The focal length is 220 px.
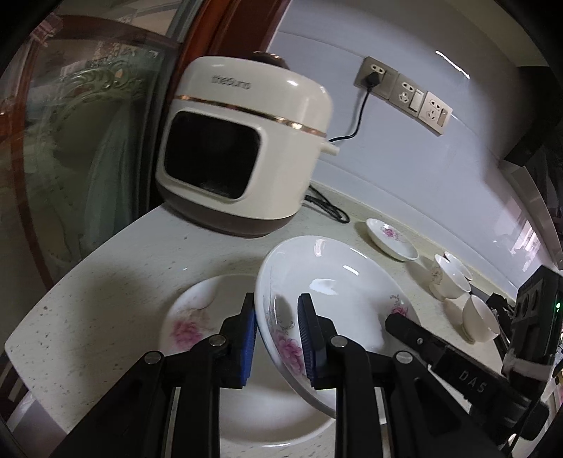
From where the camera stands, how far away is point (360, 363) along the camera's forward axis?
0.211 feet

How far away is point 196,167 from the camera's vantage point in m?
0.205

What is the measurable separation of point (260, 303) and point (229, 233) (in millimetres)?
184

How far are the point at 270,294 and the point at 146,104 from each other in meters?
0.446

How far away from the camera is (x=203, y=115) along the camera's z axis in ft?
0.586

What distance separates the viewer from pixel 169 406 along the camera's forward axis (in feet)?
0.177

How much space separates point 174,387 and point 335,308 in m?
0.133

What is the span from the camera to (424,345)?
0.124m

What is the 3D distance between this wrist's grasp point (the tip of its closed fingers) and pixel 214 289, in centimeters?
7.3

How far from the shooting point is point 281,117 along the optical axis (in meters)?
0.186

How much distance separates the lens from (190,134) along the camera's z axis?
190mm

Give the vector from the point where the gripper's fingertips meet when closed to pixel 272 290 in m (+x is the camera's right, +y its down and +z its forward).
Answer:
(-0.003, -0.004, 0.004)

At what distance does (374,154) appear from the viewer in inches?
17.37

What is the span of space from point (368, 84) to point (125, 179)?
601 millimetres

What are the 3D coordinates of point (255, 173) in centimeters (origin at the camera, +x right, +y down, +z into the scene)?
(-2.2, -6.7, 20.3)

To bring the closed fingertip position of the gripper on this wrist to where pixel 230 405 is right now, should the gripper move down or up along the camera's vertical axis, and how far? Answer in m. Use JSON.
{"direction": "down", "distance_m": 0.076}

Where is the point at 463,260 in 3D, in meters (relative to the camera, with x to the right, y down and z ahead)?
(0.602, 0.059, 0.508)

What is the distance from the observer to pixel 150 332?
0.446 feet

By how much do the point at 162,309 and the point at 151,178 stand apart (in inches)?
12.84

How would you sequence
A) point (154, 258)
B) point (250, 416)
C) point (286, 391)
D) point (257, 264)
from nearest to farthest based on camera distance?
point (250, 416) < point (286, 391) < point (154, 258) < point (257, 264)

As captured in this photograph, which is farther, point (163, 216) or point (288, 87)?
point (163, 216)

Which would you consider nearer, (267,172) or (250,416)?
(250,416)

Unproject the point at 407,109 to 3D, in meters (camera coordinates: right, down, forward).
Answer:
(0.300, -0.306, 0.362)

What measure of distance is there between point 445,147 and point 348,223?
0.339m

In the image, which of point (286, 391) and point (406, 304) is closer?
point (286, 391)

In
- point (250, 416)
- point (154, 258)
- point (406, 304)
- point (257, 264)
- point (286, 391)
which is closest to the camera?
point (250, 416)

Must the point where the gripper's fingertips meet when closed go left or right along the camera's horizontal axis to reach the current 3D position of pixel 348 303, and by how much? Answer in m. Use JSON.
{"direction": "right", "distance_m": 0.060}
